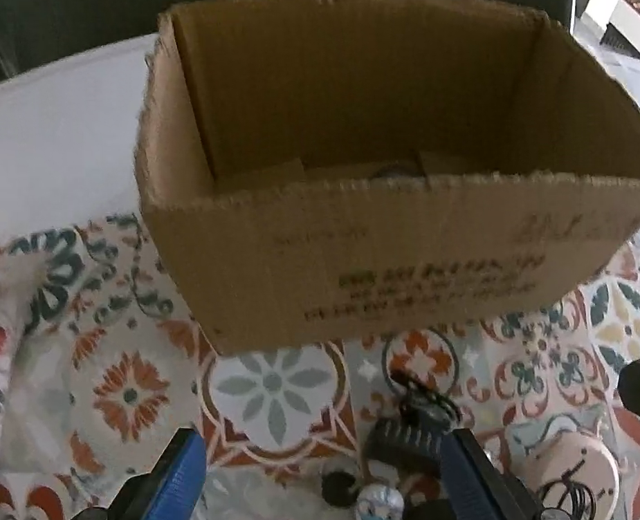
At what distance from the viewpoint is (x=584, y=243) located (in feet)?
0.59

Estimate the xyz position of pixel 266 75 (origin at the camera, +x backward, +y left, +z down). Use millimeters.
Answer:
(-241, 32, -113)

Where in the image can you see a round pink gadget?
[581, 480]

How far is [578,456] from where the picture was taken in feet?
0.63

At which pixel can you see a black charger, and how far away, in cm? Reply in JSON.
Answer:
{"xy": [400, 439], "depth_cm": 20.6}

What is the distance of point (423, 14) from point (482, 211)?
0.14 metres

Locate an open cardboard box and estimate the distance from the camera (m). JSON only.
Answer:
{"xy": [397, 245], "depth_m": 0.160}

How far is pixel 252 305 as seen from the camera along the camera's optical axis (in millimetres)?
190

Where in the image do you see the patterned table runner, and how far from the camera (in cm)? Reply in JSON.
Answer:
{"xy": [134, 395], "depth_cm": 23.9}

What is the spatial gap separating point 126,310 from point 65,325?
2.00 inches

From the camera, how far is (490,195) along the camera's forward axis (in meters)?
0.14

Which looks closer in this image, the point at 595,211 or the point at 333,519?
the point at 595,211

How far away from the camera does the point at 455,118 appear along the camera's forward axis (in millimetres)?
293

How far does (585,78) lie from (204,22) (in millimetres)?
217

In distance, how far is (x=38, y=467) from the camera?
21.0cm

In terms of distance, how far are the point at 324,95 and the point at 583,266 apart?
0.616 ft

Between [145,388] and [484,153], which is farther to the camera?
[484,153]

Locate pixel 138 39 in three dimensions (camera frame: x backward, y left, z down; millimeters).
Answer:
(-452, 224, -288)

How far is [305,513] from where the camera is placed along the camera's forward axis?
0.681 feet

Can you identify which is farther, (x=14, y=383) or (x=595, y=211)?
(x=14, y=383)

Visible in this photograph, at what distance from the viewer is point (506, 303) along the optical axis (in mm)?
244
